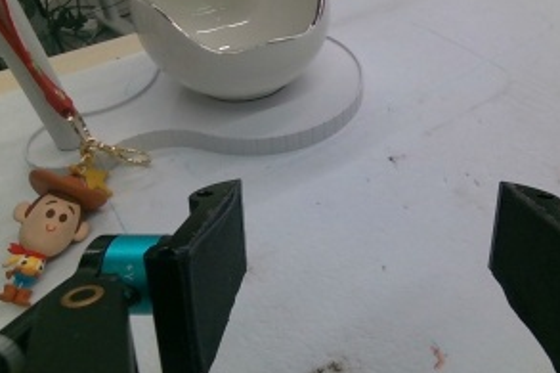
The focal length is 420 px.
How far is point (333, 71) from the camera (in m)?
0.345
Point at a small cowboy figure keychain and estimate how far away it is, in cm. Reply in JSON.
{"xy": [46, 228], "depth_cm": 21.7}
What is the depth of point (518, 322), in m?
0.207
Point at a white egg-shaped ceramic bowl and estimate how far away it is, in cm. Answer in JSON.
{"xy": [230, 25], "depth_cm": 33.1}
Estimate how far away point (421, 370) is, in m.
0.189
